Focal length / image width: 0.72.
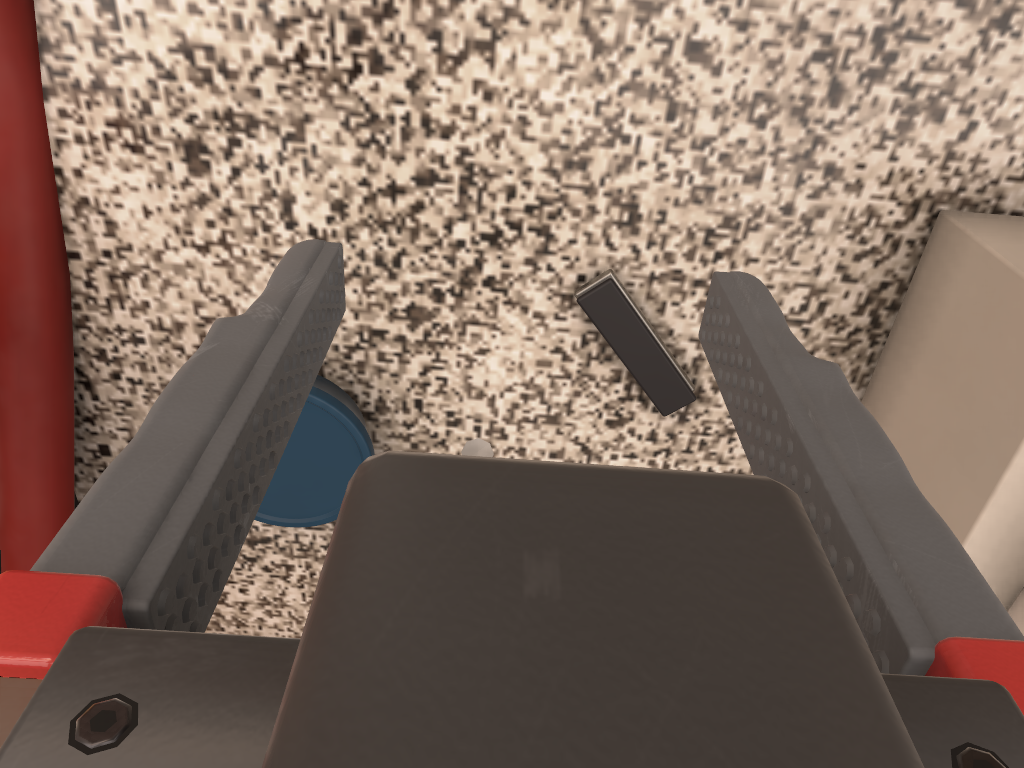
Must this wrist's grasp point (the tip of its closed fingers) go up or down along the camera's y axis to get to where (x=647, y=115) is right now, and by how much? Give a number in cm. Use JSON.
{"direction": "up", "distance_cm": 11.5}

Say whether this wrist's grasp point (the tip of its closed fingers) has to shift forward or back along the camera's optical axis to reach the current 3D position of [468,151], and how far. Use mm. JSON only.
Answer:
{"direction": "forward", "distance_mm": 220}

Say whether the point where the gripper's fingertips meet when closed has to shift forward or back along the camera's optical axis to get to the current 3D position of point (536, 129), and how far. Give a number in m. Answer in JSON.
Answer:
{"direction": "forward", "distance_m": 0.213}

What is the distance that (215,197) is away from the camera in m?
0.404

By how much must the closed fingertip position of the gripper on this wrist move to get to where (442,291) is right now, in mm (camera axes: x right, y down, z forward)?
(-44, -33, 266)

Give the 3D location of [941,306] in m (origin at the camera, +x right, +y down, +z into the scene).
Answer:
(0.226, -0.041, 0.391)

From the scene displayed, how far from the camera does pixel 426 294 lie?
434 mm

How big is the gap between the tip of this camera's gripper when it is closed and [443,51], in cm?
24.2

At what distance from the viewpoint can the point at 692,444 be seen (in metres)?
0.492

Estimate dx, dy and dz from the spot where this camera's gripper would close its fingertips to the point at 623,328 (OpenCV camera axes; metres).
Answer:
(0.061, -0.011, 0.260)

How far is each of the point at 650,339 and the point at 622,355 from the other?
0.019m

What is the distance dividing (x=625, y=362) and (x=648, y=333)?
0.075 feet

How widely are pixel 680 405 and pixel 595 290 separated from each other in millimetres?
96

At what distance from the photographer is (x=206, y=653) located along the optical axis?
61 mm

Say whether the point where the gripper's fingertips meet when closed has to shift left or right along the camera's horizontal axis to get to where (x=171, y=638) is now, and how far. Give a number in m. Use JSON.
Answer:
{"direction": "left", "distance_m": 0.032}

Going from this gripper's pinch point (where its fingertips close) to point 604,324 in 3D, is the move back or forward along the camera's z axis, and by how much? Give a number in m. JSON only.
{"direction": "forward", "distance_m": 0.259}

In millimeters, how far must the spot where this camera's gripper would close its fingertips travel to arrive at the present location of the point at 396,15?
247

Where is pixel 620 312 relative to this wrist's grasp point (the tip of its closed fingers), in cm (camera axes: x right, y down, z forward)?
(5.8, -2.0, 25.4)

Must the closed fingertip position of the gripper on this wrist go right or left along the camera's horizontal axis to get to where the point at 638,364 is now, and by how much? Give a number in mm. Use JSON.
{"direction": "right", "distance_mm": 72}

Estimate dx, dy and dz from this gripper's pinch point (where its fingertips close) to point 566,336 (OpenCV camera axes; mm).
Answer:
(30, -8, 281)
